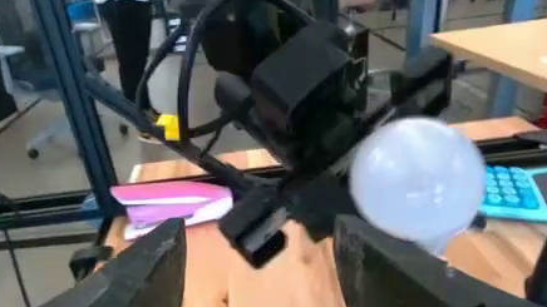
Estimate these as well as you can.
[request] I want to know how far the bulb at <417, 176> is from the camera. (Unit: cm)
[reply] 20 centimeters
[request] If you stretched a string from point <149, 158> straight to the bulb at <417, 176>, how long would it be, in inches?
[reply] 92 inches
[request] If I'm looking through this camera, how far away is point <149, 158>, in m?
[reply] 2.38 meters
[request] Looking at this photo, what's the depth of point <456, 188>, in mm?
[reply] 206 millimeters
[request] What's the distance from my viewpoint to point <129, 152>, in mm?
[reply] 2481 millimeters
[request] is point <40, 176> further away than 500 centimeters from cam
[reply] No
